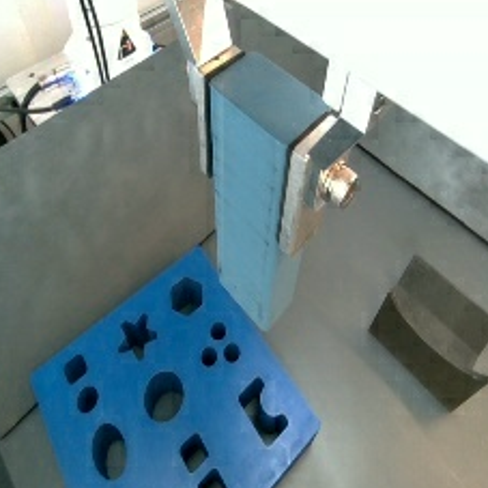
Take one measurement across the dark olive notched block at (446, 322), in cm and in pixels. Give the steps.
Actual size ≈ 11.4 cm
Edges: (404, 365), (469, 300)
Size in the image = √((469 - 404)² + (365 - 300)²) = 92 px
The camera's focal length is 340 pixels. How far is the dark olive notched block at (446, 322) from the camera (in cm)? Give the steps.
Depth = focal length × actual size / size in the image = 340 × 11.4 / 92 = 42.1 cm
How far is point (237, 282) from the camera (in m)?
0.19
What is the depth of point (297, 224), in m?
0.13
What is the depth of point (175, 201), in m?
0.49
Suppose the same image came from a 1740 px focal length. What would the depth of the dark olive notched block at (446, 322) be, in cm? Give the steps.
Depth = focal length × actual size / size in the image = 1740 × 11.4 / 92 = 215.6 cm
